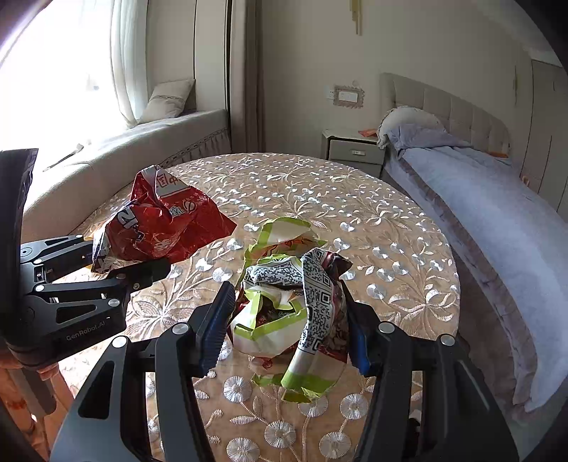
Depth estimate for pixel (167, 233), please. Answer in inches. around 4.7 inches
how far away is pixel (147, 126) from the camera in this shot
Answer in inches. around 32.2 inches
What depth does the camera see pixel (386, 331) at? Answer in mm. around 68 millimetres
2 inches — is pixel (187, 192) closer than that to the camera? no
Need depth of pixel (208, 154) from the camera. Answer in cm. around 108.4 centimetres
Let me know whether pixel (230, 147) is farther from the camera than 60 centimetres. yes
